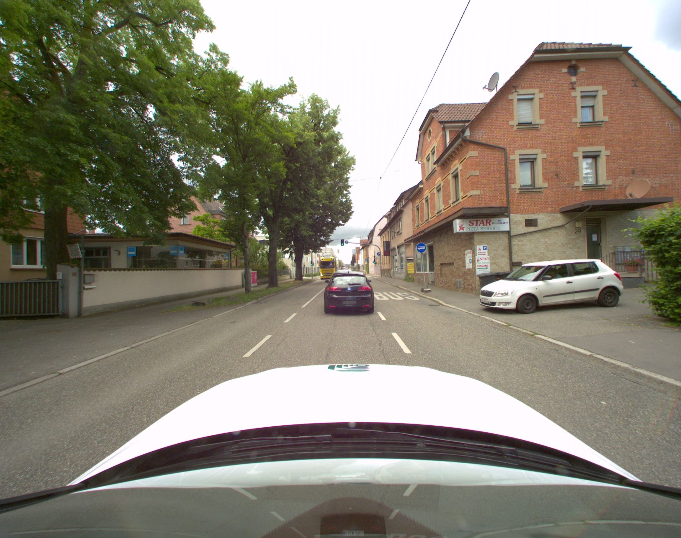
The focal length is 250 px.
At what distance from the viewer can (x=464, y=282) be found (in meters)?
13.2

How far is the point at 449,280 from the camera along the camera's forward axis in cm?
1515

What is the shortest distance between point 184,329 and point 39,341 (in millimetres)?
2956

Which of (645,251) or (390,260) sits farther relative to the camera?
(390,260)

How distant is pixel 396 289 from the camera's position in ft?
60.8

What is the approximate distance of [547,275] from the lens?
8459 millimetres

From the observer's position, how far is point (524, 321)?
668 cm

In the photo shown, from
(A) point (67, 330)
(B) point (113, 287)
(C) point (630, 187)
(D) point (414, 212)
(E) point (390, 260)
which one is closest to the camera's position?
(A) point (67, 330)

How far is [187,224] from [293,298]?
26.1 meters

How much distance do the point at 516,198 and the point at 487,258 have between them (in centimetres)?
312

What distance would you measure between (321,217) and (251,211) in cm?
1718

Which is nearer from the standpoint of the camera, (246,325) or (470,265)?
(246,325)

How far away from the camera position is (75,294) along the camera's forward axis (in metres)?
9.17

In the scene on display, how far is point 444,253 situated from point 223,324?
12.9 metres

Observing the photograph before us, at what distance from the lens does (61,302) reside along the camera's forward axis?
29.6ft

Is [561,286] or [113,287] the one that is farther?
[113,287]

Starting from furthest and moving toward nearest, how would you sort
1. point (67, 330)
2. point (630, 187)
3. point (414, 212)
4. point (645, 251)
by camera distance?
point (414, 212) → point (630, 187) → point (67, 330) → point (645, 251)

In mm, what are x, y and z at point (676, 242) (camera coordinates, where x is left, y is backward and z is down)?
(-6860, -5280, -504)

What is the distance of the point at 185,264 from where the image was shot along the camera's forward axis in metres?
26.3

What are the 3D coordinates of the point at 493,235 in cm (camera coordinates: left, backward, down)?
(-701, -1207, -148)

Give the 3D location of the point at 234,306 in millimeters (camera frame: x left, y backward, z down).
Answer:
(5136, -11792, 1778)

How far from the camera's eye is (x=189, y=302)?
13.2 meters

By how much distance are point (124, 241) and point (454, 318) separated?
2199 cm
